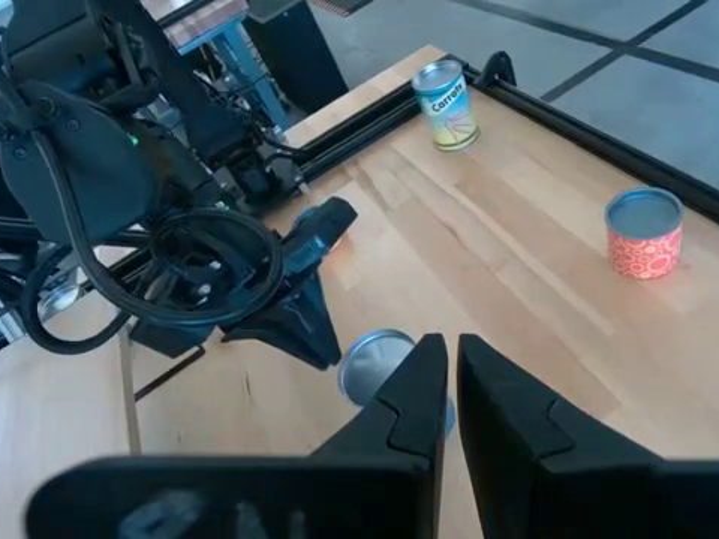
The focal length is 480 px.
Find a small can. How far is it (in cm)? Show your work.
Location: (441, 90)
Edge pixels: (433, 63), (460, 147)
Size in pixels = sqrt((460 - 433)^2 + (147 - 63)^2) = 88 px
Actual size: about 11.6 cm
Depth = focal length * actual size / size in pixels = 480 * 11.6 / 88 = 63.3 cm
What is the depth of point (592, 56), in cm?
227.2
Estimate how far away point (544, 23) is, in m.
2.634
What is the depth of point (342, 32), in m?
3.539
